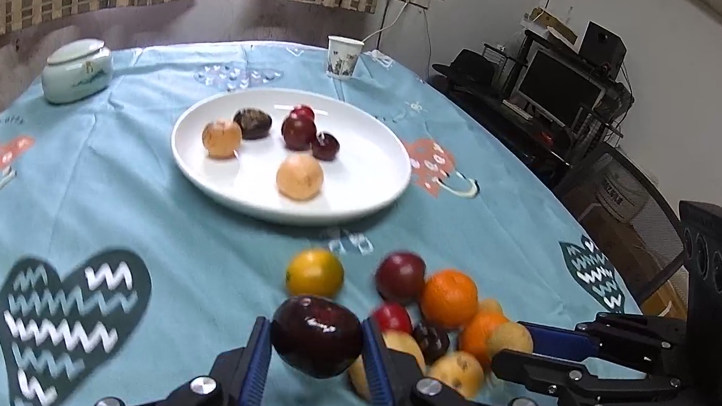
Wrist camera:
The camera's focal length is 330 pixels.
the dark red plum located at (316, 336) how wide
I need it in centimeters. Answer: 3 cm.
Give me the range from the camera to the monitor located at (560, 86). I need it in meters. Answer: 1.04 m.
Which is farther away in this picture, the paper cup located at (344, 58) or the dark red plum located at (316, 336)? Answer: The paper cup.
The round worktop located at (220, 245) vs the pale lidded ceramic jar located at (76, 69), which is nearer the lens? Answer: The round worktop.
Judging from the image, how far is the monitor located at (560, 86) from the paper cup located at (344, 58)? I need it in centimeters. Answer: 123 cm.
